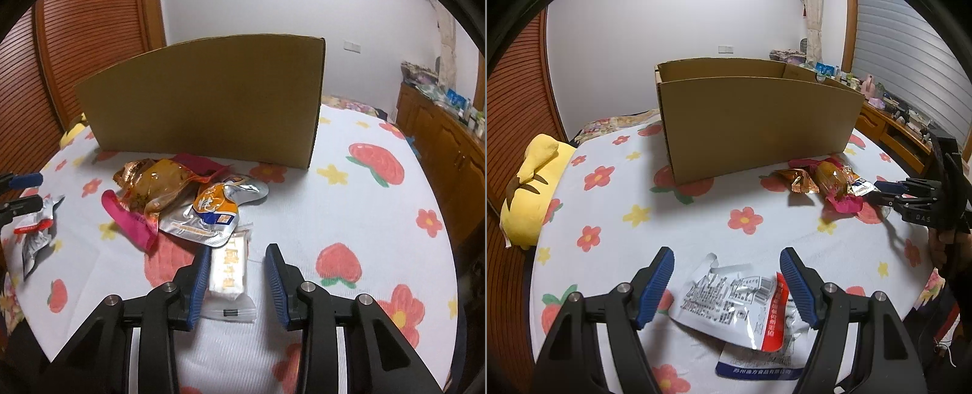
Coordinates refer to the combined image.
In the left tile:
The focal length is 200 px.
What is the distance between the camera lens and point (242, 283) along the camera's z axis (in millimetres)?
103

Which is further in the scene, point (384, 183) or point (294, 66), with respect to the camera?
point (384, 183)

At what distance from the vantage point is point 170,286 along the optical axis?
0.074 meters

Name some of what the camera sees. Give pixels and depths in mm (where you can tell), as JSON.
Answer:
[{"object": "orange-and-silver pouch", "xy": [213, 215], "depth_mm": 135}, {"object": "pink packet", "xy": [132, 219], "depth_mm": 136}, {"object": "small white snack bar", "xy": [229, 272], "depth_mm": 106}, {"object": "clear amber bag", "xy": [160, 183]}]

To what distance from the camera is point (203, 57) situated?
12.0 centimetres

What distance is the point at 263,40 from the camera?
102 mm

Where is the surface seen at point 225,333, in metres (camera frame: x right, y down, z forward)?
(-0.009, 0.079, 0.093)

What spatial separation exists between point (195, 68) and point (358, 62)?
2040mm

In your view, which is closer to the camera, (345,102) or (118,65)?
(118,65)

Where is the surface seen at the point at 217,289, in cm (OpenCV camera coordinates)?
(-1.4, 5.2, 10.0)

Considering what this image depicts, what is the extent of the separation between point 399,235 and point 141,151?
297 mm

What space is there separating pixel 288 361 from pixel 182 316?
0.069 metres

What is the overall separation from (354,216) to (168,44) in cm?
246.7

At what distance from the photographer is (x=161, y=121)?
18.0 cm

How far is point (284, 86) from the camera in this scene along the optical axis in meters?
0.126

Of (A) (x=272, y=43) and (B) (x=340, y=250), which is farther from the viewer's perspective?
(B) (x=340, y=250)

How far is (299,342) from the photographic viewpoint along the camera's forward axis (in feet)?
0.281

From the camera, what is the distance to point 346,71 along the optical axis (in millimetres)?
1431
